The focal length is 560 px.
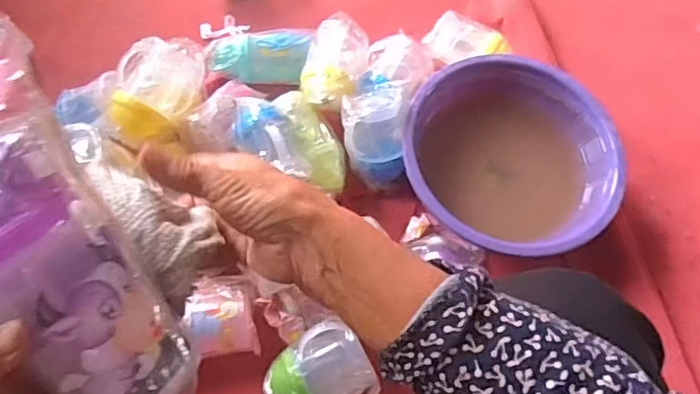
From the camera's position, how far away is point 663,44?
95.0 centimetres

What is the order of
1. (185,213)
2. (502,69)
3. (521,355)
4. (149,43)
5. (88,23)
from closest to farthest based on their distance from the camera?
(521,355) < (185,213) < (149,43) < (502,69) < (88,23)

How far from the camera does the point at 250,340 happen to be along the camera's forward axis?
0.726 meters

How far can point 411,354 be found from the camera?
308 millimetres

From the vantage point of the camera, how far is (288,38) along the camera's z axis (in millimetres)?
860

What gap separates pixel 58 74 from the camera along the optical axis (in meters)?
0.908

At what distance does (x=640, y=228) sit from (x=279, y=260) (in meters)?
0.680

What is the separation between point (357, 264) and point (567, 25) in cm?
80.3

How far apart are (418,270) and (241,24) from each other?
0.742 m

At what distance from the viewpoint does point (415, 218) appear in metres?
0.807

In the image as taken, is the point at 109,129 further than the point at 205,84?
No

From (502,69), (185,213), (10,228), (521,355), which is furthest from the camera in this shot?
(502,69)

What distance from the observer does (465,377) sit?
0.983ft

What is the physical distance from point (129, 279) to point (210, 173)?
71mm

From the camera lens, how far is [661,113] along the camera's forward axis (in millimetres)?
905

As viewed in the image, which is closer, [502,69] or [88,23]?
[502,69]

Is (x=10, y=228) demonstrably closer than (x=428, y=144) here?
Yes

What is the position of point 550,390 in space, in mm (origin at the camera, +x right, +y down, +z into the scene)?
(96, 92, 288)

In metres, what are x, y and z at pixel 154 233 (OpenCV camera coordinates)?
(-0.114, 0.020, 0.320)

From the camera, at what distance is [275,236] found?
317 millimetres

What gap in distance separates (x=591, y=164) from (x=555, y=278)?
470 mm

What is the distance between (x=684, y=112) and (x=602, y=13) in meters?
0.212

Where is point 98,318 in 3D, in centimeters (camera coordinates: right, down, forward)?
(-12.2, 5.8, 27.1)
